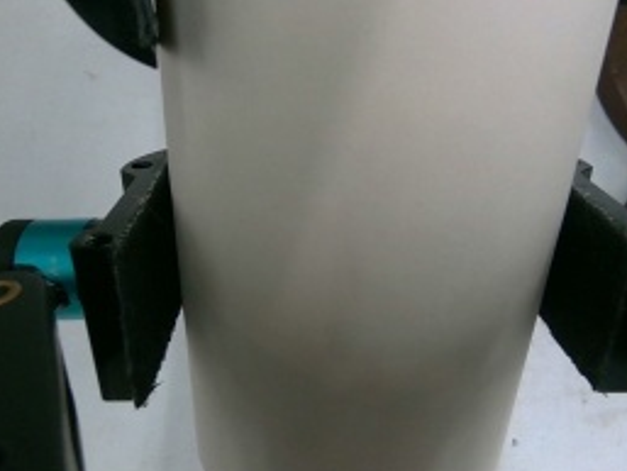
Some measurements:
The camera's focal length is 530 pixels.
Distance of the spot at column 245, row 233 relative to the spot at column 111, row 442, in centimeters?
Answer: 13 cm
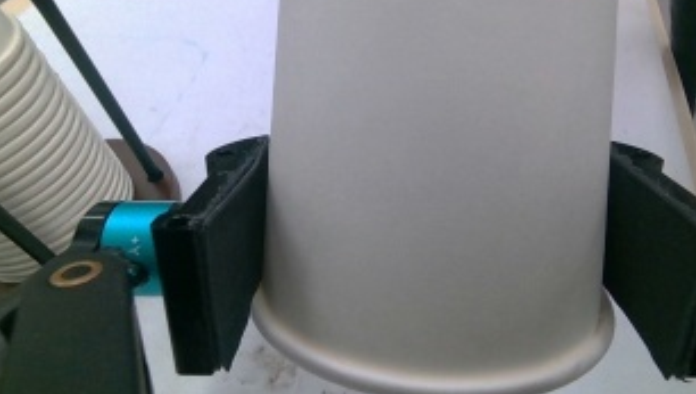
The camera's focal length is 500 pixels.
Distance of the spot at column 64, row 228 relative to the spot at column 155, row 83, in centimeters?
Answer: 15 cm
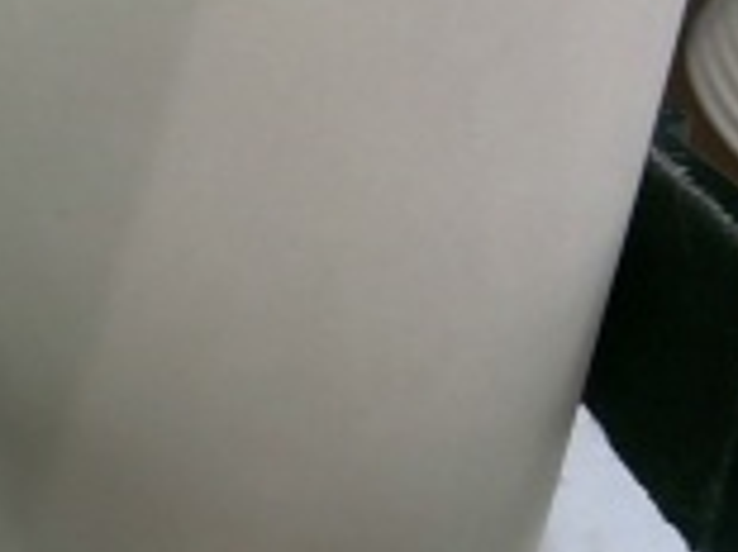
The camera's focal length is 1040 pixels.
Distance of the spot at column 183, row 506 relative to the spot at column 211, row 178, in centimeters?
Answer: 3 cm
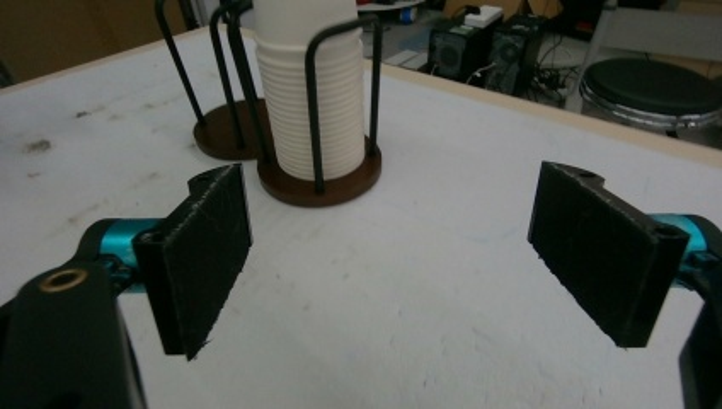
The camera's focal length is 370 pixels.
Distance of the spot at column 544, row 19 relative to the spot at column 121, row 60, in centimeters?
Answer: 174 cm
